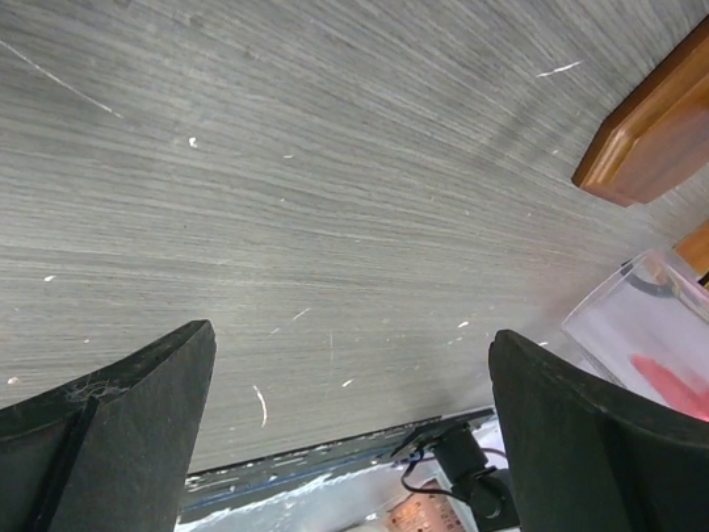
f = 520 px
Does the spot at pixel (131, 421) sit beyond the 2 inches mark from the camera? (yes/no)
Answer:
Yes.
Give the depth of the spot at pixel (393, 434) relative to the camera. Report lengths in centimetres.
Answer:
Approximately 60.6 centimetres.
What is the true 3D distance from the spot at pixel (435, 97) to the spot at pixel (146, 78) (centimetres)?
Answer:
Approximately 10.7 centimetres.
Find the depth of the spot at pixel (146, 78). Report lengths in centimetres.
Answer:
Approximately 14.2 centimetres.
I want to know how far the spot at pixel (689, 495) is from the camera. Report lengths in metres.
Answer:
Approximately 0.060 metres.
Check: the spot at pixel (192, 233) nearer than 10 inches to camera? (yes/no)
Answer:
Yes.
